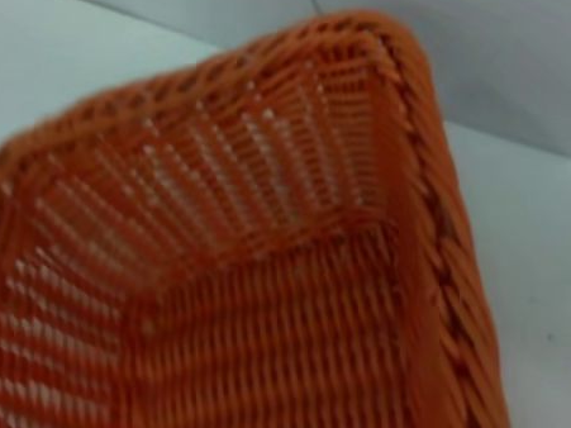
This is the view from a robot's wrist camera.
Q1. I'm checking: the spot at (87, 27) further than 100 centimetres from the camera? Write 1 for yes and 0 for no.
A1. 0

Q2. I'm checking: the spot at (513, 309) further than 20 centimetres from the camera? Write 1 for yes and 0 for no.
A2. 1

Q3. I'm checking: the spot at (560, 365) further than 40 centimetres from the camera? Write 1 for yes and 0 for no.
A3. 0

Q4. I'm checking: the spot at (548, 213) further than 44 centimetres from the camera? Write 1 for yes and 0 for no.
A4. 0

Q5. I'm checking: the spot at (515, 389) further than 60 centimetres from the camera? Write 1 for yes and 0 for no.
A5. 0

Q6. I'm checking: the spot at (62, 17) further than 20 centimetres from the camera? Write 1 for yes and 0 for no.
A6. 1

